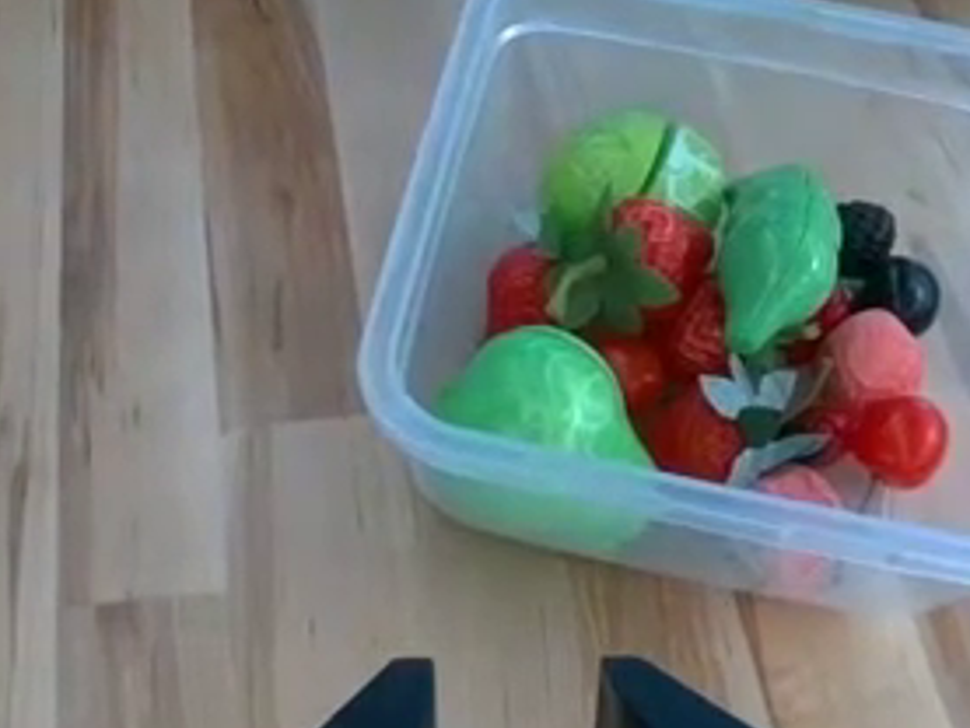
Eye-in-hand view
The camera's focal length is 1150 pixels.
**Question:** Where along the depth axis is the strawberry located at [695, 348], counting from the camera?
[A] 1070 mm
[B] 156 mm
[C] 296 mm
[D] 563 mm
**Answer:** C

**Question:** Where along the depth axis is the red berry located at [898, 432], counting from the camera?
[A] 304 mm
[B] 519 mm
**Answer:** A

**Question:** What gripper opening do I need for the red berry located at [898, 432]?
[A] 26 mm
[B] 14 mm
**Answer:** A

